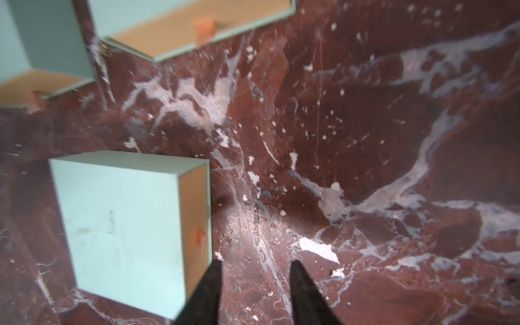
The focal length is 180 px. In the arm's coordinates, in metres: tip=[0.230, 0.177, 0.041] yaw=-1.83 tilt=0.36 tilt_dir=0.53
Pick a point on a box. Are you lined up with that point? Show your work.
Box: at (134, 200)
Spot straight below the gripper: (268, 231)
Gap right in the picture ≈ -0.074 m
Gap up in the picture ≈ 0.027 m
Picture right, in the arm's axes = (cos(yaw), sin(yaw)) = (cos(-1.83), sin(-1.83)) = (-0.256, -0.967)
Picture up, in the arm's axes = (-sin(yaw), cos(yaw)) = (0.967, -0.256)
Move = gap right × picture right + gap up × picture up = -0.074 × (-0.256, -0.967) + 0.027 × (0.967, -0.256) = (0.045, 0.065) m
Goal = tip + move = (0.230, 0.177) + (0.045, 0.065) = (0.275, 0.242) m
Distance to move = √(0.045² + 0.065²) = 0.079 m
Lined up (within 0.02 m)? 0.079 ≥ 0.02, so no
